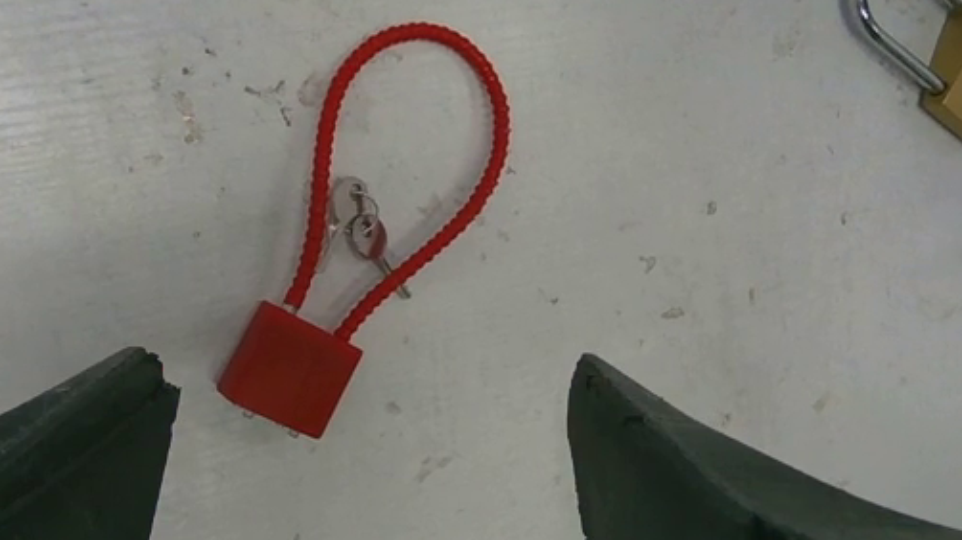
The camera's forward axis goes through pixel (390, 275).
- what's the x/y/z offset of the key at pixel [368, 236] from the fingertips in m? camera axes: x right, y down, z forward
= (-0.002, -0.029, 0.116)
